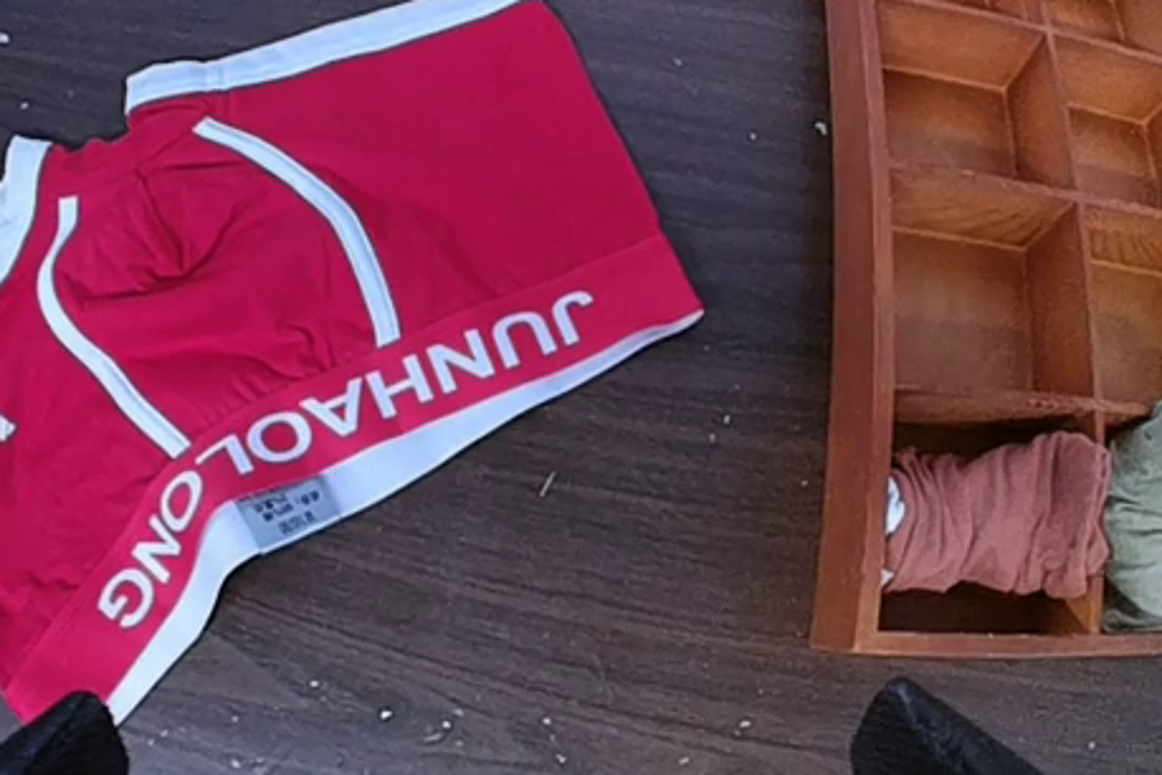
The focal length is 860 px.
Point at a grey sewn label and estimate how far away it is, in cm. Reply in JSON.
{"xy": [289, 512], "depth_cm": 29.6}
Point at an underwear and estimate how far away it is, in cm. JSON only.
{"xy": [360, 239], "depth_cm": 33.6}
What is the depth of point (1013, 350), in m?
0.302
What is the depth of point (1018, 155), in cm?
32.9
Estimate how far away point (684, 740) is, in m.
0.266
